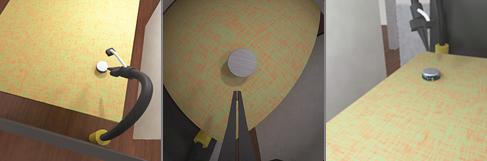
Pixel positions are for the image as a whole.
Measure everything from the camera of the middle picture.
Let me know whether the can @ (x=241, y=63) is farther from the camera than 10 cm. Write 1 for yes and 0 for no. 1
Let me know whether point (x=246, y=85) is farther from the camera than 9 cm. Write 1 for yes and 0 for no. 1
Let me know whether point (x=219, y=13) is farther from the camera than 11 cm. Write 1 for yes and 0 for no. 1
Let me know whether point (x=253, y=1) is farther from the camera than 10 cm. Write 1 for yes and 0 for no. 1
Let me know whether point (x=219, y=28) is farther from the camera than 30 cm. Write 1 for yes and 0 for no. 0
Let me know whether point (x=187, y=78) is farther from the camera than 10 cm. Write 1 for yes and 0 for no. 1
